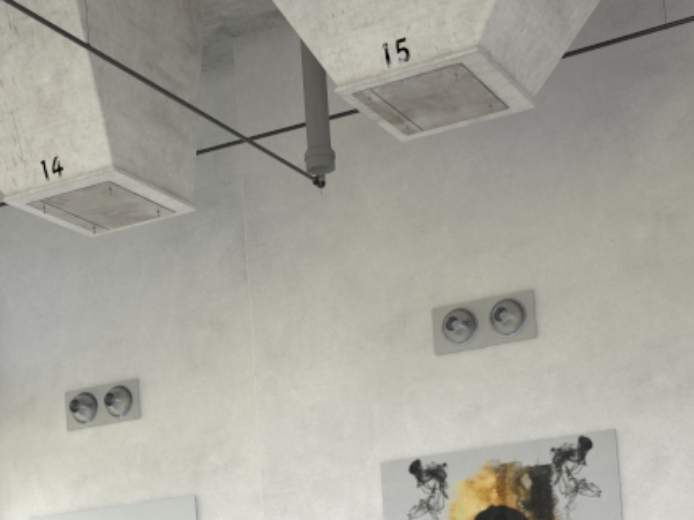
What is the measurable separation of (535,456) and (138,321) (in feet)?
17.0

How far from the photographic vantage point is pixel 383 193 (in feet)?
48.4

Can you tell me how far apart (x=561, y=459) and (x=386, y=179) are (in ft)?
11.2

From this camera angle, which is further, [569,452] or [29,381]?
[29,381]

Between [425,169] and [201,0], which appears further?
[425,169]

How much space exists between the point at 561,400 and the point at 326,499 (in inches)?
101

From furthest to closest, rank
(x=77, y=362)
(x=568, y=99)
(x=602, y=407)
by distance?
(x=77, y=362) → (x=568, y=99) → (x=602, y=407)

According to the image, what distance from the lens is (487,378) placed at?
1380 centimetres

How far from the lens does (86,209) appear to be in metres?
12.2

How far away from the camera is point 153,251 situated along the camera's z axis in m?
16.4

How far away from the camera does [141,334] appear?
16268 mm

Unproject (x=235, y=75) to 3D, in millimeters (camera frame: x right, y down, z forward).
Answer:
(-1190, -1893, 15874)

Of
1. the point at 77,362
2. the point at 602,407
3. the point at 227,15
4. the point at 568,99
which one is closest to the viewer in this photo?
the point at 602,407

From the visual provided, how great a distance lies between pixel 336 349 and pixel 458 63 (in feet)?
15.6

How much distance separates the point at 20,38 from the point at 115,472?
233 inches

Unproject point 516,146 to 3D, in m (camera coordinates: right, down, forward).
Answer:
(1.59, -1.02, 14.23)

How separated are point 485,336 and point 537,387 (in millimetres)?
732

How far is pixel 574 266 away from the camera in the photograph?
13.7m

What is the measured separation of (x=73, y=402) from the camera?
16282 millimetres

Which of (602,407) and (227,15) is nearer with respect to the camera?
(602,407)

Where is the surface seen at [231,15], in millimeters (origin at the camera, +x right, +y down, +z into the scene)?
(-1203, -2426, 15476)

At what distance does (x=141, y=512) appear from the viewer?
15.7 meters

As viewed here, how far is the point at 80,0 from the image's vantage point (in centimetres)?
1154
